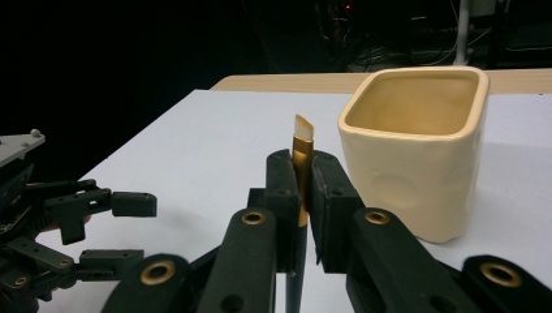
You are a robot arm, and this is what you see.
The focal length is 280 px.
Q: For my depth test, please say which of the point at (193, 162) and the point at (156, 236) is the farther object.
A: point at (193, 162)
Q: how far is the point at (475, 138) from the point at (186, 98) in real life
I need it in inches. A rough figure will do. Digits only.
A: 23
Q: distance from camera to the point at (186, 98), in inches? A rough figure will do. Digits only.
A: 25
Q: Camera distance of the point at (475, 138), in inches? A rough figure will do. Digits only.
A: 6
